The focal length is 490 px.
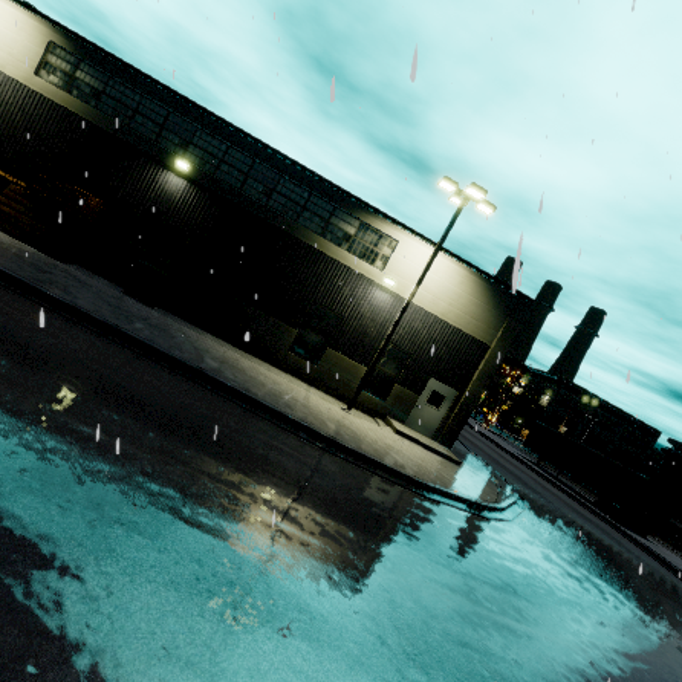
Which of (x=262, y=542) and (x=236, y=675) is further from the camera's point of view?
(x=262, y=542)

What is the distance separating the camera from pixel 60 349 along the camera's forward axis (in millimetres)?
9419

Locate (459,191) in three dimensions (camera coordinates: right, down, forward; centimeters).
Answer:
(465, -587, 1971)

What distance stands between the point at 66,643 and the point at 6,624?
445mm

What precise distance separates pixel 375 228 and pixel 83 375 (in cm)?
1499

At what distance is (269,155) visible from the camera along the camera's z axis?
2034cm

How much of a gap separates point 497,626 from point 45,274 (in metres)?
14.1

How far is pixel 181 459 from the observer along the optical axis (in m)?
7.63

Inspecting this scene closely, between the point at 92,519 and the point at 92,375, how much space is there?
4.60m

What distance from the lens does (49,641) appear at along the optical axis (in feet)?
11.5

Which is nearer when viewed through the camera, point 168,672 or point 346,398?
point 168,672

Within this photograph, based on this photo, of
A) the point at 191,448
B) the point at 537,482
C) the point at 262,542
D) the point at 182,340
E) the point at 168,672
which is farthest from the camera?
the point at 537,482

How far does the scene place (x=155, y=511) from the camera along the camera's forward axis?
587 cm

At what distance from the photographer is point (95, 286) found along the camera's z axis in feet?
52.3

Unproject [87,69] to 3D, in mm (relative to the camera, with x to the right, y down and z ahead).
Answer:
(-10148, -10837, 19232)

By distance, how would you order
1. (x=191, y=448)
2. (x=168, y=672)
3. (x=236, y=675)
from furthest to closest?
(x=191, y=448)
(x=236, y=675)
(x=168, y=672)

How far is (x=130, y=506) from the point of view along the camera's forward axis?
5672mm

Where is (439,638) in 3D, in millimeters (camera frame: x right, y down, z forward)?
(1352, 4121, 6788)

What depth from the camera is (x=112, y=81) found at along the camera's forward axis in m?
19.4

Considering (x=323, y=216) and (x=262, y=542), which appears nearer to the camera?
(x=262, y=542)

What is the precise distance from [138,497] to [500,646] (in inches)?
233

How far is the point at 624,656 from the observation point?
10.2 meters

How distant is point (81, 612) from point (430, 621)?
16.5ft
